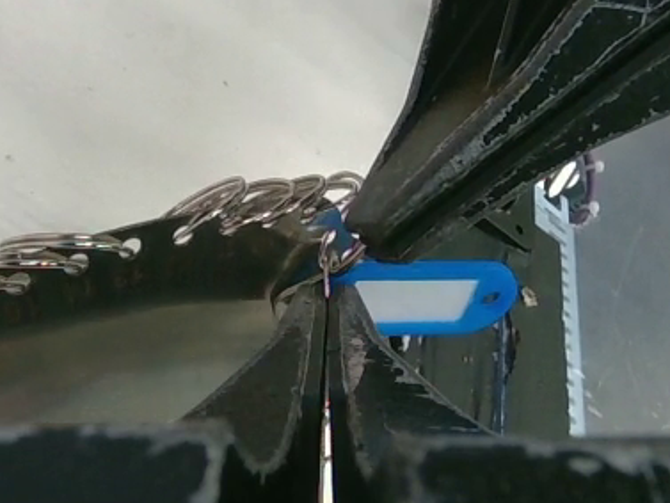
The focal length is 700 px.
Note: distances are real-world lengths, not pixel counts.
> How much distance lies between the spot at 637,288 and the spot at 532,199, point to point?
About 11.7cm apart.
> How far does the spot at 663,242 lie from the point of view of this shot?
It's roughly 54.1cm from the lens.
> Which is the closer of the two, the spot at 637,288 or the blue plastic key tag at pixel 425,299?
Closer: the blue plastic key tag at pixel 425,299
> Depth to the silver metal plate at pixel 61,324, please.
Approximately 15.5cm.
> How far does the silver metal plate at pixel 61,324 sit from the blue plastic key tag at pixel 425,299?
About 8.0cm apart.
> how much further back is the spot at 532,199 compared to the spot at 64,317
By about 26.7cm.
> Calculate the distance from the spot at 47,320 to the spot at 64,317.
They're about 0.4cm apart.
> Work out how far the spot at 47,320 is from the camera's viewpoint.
About 15.4cm.
